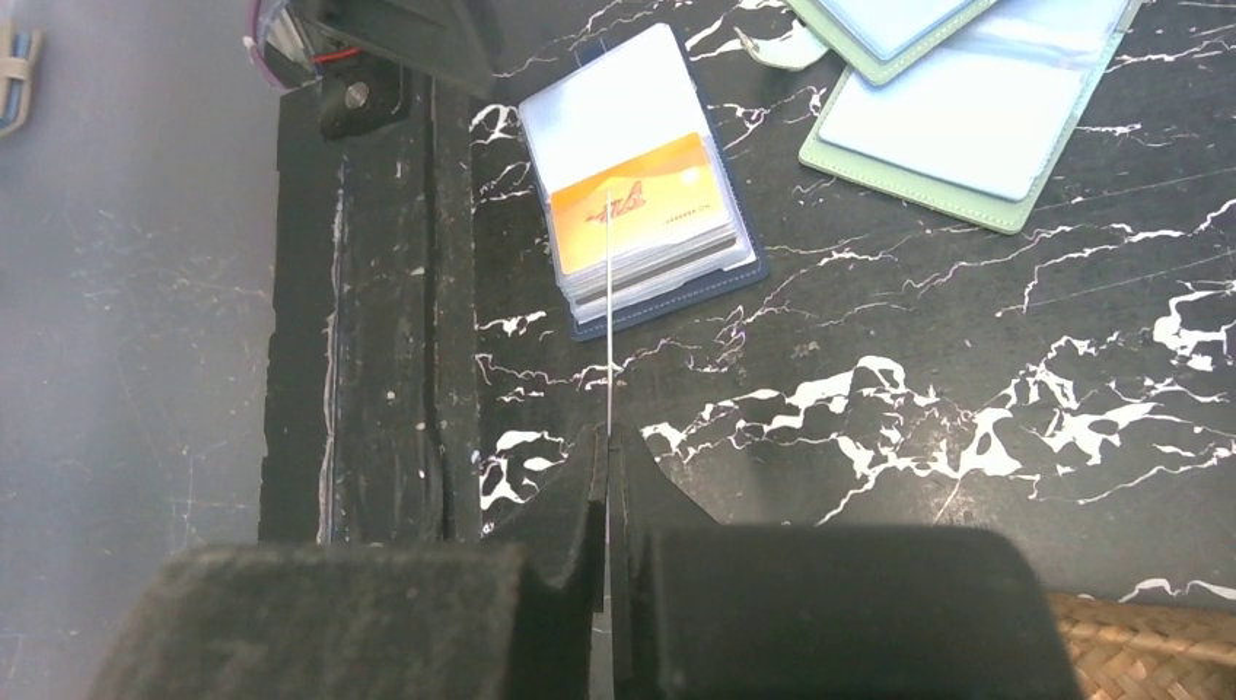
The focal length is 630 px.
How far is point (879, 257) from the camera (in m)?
0.290
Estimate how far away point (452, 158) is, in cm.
39.8
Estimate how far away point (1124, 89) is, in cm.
27.0
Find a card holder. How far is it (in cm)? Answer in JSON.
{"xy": [988, 210], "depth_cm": 27.3}
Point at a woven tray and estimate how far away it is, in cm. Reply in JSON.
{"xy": [1169, 667], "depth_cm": 22.2}
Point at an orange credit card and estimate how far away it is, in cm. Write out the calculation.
Pixel: (662, 188)
Opposite edges: (554, 234), (715, 174)
Size in pixels = sqrt((715 - 554)**2 + (234 - 174)**2) = 172 px
Physical size ~ 8.8 cm
Depth = focal length * physical size / size in pixels = 630 * 8.8 / 172 = 32.2 cm
